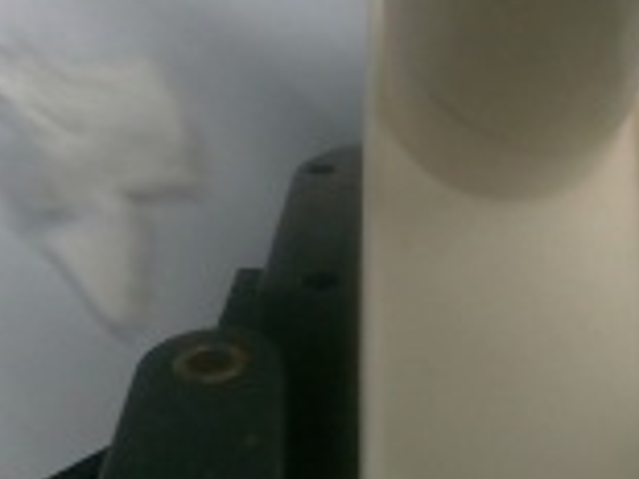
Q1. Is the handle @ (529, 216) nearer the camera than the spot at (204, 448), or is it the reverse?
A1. spot at (204, 448)

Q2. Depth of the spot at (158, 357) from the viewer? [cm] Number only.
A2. 7.6

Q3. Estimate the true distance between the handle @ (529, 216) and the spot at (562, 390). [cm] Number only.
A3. 1.8

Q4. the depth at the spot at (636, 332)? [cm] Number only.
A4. 7.8

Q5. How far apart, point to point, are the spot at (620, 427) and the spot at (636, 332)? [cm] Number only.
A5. 0.9

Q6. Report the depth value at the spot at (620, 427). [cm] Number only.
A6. 7.4

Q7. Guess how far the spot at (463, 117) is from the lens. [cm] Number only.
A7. 8.7

